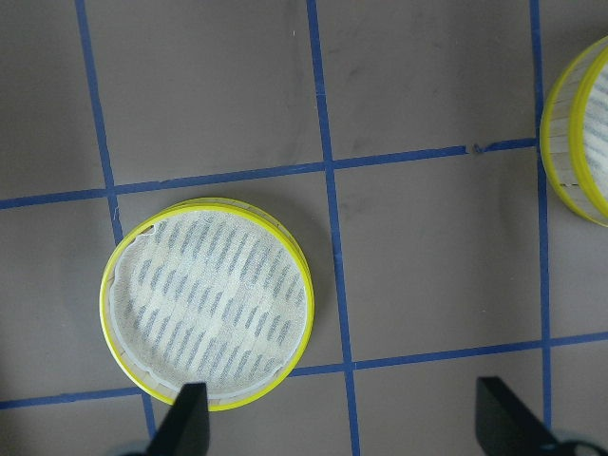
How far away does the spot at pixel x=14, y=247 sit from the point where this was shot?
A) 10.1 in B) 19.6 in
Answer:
B
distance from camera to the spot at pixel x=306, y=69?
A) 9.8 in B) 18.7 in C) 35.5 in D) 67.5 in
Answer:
B
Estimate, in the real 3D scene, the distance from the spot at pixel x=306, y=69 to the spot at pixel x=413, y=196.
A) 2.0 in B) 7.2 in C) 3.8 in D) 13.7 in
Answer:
B
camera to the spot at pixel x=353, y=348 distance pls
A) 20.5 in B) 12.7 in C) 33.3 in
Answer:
A
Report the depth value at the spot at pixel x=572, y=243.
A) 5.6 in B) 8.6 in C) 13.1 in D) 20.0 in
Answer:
D
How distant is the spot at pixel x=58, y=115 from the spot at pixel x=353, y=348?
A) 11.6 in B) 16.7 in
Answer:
B
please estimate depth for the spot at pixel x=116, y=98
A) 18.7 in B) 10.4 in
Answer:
A
